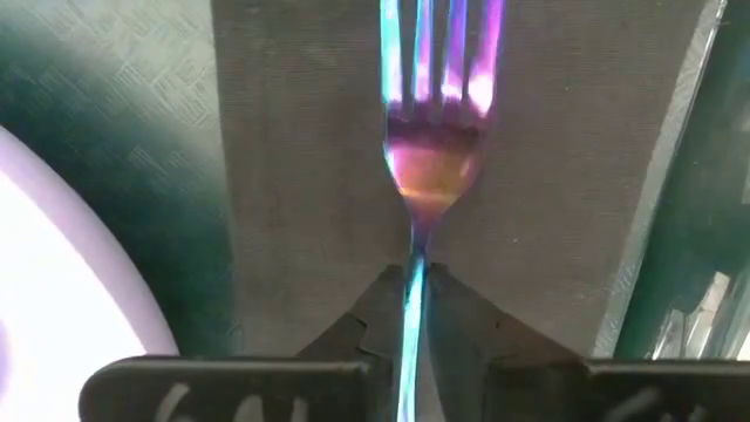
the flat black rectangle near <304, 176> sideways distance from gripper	Left 3.3 centimeters.
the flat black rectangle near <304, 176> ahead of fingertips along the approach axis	2.0 centimeters.
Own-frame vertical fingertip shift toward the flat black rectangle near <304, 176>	Up.
